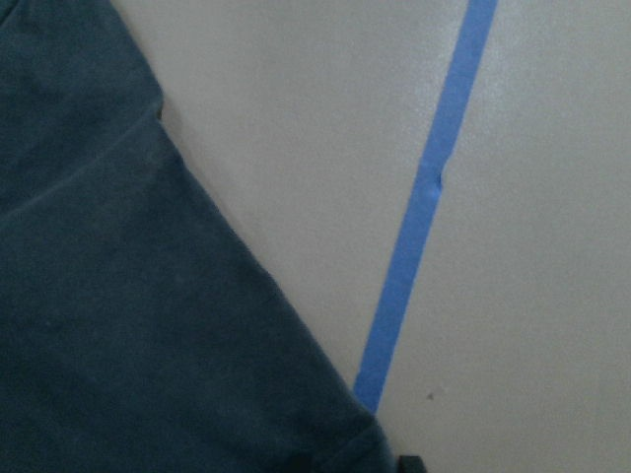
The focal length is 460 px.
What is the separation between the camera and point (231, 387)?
0.517ft

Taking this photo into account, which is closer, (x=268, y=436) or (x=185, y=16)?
(x=268, y=436)

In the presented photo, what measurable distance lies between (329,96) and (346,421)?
0.378ft

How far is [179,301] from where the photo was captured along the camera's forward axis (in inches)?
6.41

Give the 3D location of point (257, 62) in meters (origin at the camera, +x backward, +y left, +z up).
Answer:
(-0.171, 0.022, 0.065)

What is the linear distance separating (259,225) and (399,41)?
0.086 m

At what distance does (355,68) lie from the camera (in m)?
0.169

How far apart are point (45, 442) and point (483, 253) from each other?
6.53 inches

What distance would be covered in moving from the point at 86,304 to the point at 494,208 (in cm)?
14.9

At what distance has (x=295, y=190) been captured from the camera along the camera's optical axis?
16.6 centimetres

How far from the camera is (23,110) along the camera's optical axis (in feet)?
0.552

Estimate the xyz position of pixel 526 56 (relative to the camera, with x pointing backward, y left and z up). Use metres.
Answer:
(-0.166, -0.076, 0.065)

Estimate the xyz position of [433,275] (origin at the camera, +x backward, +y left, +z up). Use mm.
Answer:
(-161, -41, -14)

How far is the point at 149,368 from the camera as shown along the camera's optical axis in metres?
0.160

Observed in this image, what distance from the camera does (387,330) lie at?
160mm

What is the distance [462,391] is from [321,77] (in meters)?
0.123

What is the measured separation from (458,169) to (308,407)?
0.323 feet

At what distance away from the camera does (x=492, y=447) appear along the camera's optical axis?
15.4cm

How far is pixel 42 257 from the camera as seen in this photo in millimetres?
162
